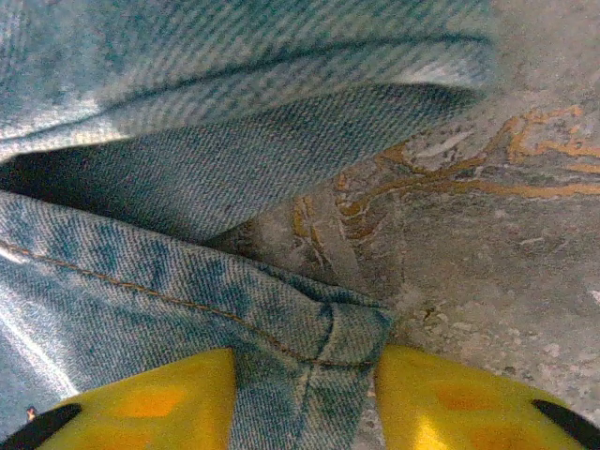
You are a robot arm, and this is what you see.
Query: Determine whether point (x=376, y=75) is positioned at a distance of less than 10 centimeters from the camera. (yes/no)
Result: yes
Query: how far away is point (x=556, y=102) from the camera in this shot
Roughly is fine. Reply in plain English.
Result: Relative to the camera, point (x=556, y=102) sits at a depth of 6 centimeters.
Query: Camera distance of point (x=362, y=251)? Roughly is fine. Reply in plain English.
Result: Point (x=362, y=251) is at a depth of 9 centimeters.
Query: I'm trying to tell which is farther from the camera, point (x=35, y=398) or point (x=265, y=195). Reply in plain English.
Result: Between point (x=35, y=398) and point (x=265, y=195), the greater distance from the camera belongs to point (x=35, y=398).
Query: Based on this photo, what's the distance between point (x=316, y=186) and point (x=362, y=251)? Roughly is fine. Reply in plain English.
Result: The straight-line distance between point (x=316, y=186) and point (x=362, y=251) is 2 centimeters.
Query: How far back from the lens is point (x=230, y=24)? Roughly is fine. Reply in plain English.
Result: Relative to the camera, point (x=230, y=24) sits at a depth of 7 centimeters.
